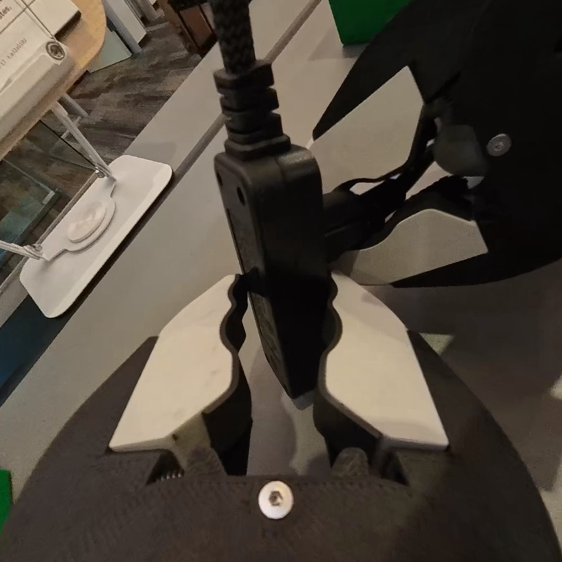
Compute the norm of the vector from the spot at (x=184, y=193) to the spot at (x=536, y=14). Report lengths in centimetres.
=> 31.5 cm
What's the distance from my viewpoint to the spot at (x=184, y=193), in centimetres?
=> 33.7 cm
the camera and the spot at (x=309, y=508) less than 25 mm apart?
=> no
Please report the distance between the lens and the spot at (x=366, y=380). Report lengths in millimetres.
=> 74 mm
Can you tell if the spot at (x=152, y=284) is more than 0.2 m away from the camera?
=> yes
